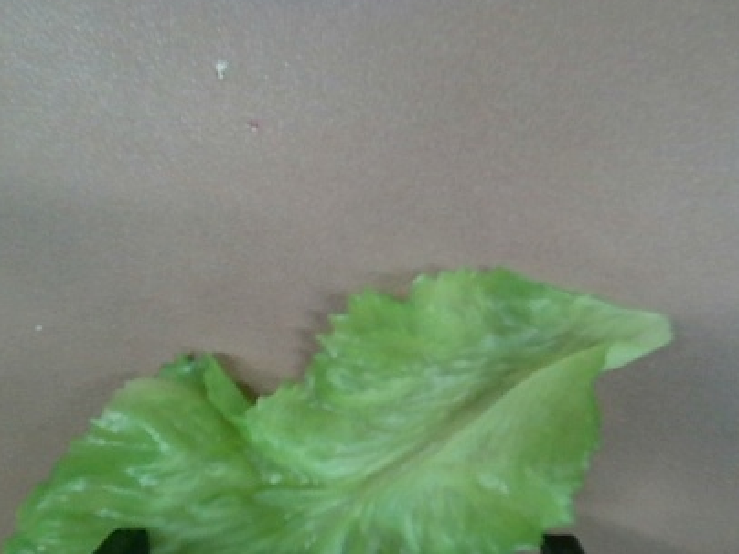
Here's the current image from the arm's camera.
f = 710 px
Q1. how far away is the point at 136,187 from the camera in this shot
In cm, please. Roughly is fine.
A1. 16

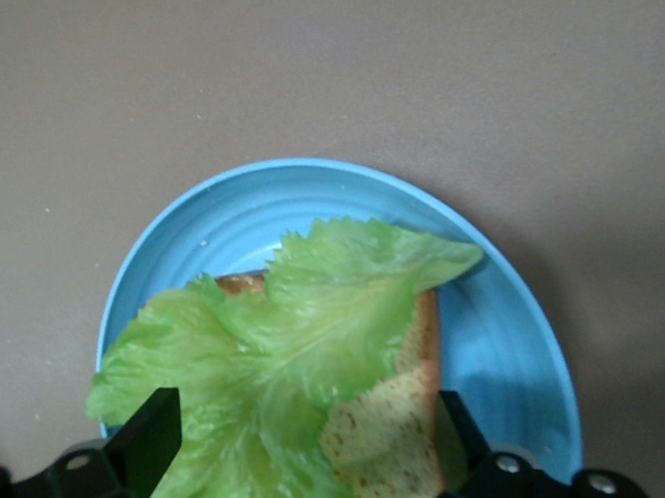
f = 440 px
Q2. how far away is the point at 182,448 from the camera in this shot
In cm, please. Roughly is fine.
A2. 15

